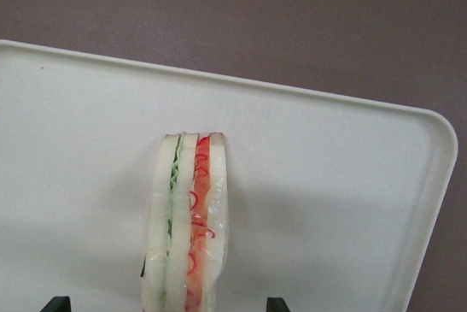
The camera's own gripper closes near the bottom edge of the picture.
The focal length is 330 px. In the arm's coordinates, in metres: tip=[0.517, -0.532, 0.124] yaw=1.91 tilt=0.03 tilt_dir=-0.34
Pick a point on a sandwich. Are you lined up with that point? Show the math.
Sandwich: at (183, 243)
Going straight down, the gripper lands at: (176, 274)
Gap right in the picture ≈ 0.003 m
Gap up in the picture ≈ 0.016 m
Picture right, in the arm's axes = (cos(yaw), sin(yaw)) = (cos(1.91), sin(1.91)) = (-0.333, 0.943)
Picture up, in the arm's axes = (-sin(yaw), cos(yaw)) = (-0.943, -0.333)
Move = gap right × picture right + gap up × picture up = 0.003 × (-0.333, 0.943) + 0.016 × (-0.943, -0.333) = (-0.016, -0.002) m
Target = tip + move = (0.517, -0.532) + (-0.016, -0.002) = (0.501, -0.534) m
Length of the move = √((-0.016)² + (-0.002)²) = 0.016 m
Lined up (within 0.02 m)? 0.016 < 0.02, so yes
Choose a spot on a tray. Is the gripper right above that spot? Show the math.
Tray: at (330, 200)
Going straight down, the gripper lands at: (176, 274)
Gap right in the picture ≈ 0.121 m
Gap up in the picture ≈ 0.026 m
Picture right, in the arm's axes = (cos(yaw), sin(yaw)) = (cos(1.91), sin(1.91)) = (-0.333, 0.943)
Picture up, in the arm's axes = (-sin(yaw), cos(yaw)) = (-0.943, -0.333)
Move = gap right × picture right + gap up × picture up = 0.121 × (-0.333, 0.943) + 0.026 × (-0.943, -0.333) = (-0.065, 0.105) m
Target = tip + move = (0.517, -0.532) + (-0.065, 0.105) = (0.452, -0.427) m
Length of the move = √((-0.065)² + 0.105²) = 0.123 m
Lined up (within 0.02 m)? 0.123 ≥ 0.02, so no
